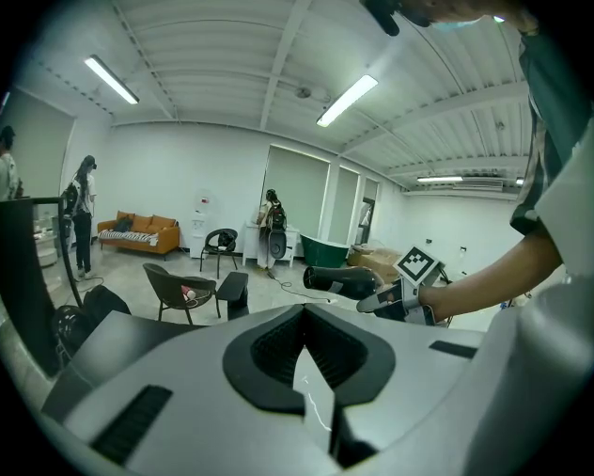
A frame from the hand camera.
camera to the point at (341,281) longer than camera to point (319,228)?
No

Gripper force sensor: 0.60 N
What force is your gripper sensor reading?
My gripper force sensor is reading 0.60 N.

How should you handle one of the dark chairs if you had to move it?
Grip it firmly by its frame, check that its seat is clear, and move it slowly without bumping anyone nearby.

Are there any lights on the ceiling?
Yes, there are.

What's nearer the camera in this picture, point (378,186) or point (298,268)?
Point (298,268)

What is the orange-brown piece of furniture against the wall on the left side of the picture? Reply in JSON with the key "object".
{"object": "sofa"}

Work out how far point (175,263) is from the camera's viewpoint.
6.3 ft

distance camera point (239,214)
9.0 ft

